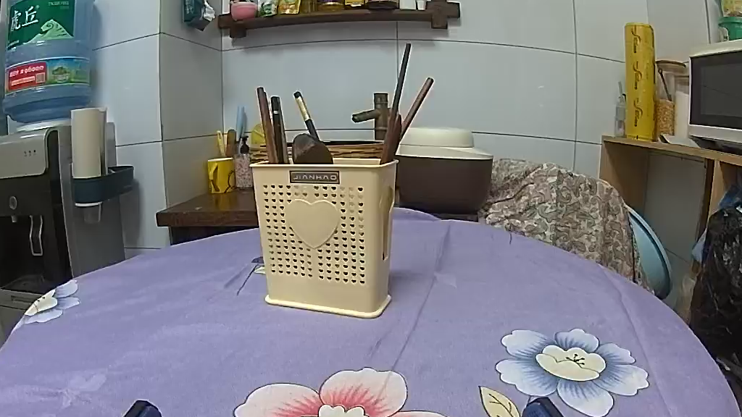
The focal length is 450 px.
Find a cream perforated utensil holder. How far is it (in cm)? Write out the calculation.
Location: (327, 218)
Edges: (260, 232), (390, 239)
Size in pixels = sqrt((390 - 260)^2 + (239 - 232)^2) = 130 px
Actual size ≈ 13.6 cm
Depth = focal length * actual size / size in pixels = 450 * 13.6 / 130 = 47.1 cm
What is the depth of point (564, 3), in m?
1.119
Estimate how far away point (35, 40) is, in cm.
78.4
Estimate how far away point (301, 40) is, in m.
1.301
